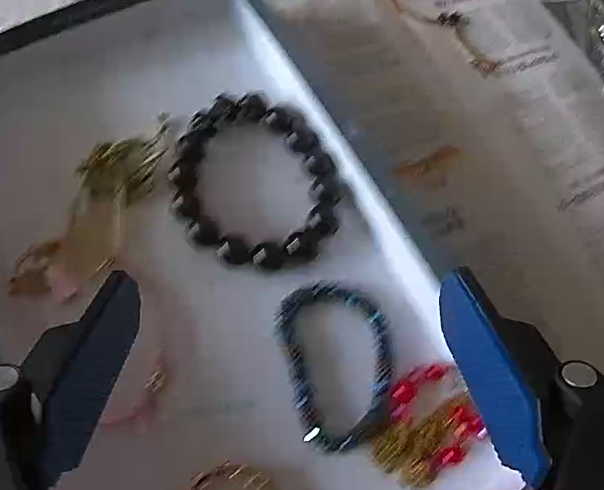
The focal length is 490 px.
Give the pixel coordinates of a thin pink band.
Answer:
[140,403]

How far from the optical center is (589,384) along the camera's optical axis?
7.3cm

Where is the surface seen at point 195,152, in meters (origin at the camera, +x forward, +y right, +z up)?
(0.222, -0.050, 0.042)

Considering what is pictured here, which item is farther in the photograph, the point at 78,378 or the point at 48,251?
the point at 48,251

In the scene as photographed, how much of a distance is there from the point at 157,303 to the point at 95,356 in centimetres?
11.1

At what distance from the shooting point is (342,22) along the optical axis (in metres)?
0.275

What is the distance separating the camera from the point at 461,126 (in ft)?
0.829

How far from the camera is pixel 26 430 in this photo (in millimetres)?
69

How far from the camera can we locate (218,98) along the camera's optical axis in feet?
0.760

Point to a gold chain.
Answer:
(100, 206)

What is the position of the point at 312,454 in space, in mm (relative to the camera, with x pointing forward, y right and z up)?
(184, 5, -84)

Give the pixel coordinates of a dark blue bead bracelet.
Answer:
(340,371)

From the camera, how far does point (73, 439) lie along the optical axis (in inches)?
3.04

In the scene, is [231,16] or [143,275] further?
[231,16]

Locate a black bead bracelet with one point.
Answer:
(256, 182)

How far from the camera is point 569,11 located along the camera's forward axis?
12.08 inches

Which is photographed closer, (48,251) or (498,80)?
(48,251)

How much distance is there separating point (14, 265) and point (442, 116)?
22.8cm

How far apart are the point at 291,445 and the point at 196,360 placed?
0.167ft

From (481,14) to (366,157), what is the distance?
179 mm

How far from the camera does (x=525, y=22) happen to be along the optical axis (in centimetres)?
29.5
